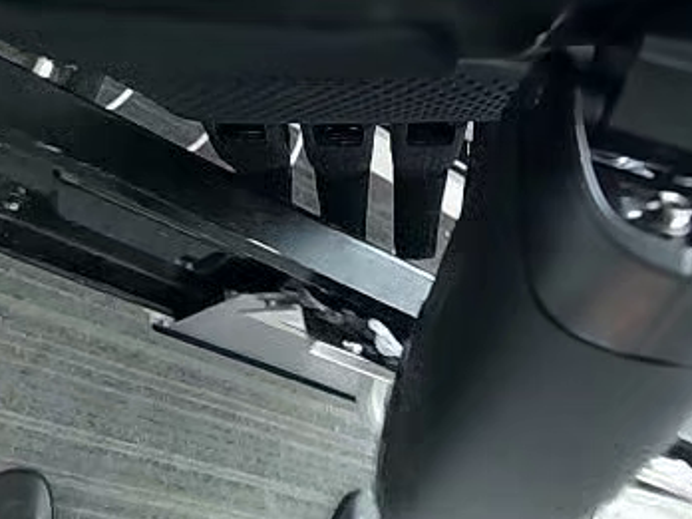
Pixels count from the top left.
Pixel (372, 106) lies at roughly 9.1 cm from the camera.
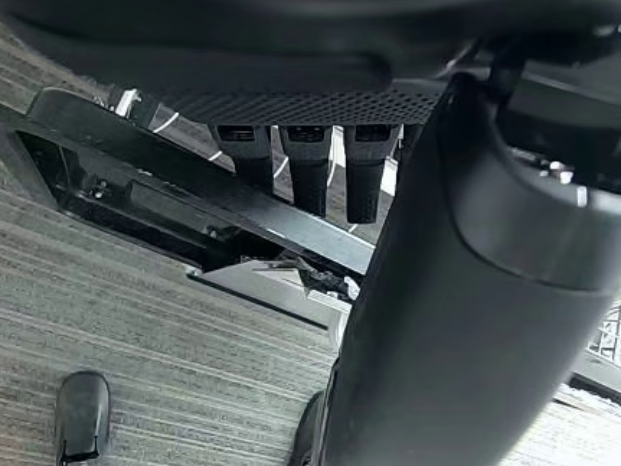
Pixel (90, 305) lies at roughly 69.0 cm from the camera.
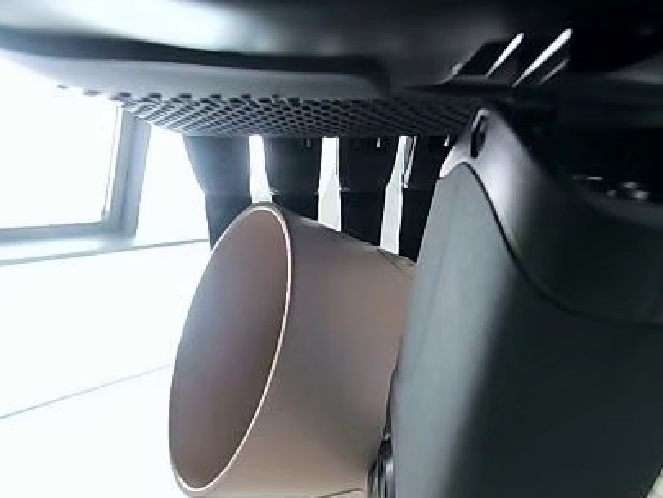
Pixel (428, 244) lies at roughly 7.5 cm from the camera.
